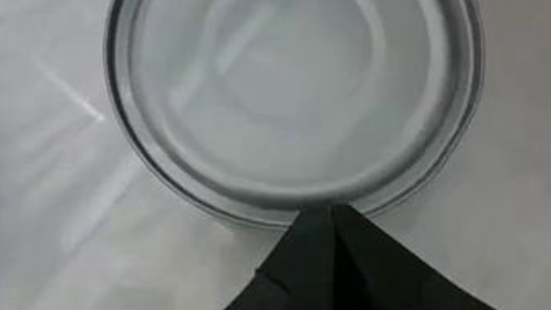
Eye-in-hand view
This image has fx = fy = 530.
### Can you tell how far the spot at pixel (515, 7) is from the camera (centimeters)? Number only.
15.7

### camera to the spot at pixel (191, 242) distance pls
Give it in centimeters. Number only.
14.4

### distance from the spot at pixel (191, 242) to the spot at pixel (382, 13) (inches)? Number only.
3.1

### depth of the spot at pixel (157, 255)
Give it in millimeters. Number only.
143

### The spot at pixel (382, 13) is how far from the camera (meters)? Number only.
0.133

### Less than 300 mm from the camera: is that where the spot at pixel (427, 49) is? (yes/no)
Yes

